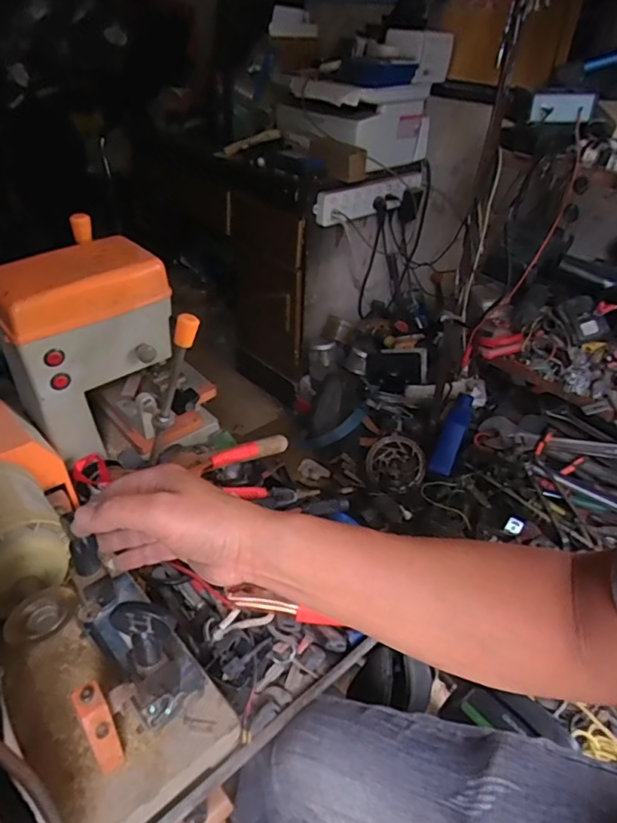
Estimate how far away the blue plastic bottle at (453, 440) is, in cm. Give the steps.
Opposite edges: (468, 394), (436, 476)
Real span ≈ 22.7 cm
Apparent span = √((468 - 436)² + (476 - 394)²) = 88 px
Focal length ≈ 540 px
Distance from the camera = focal length · real span / apparent span = 540 · 22.7 / 88 = 139.3 cm
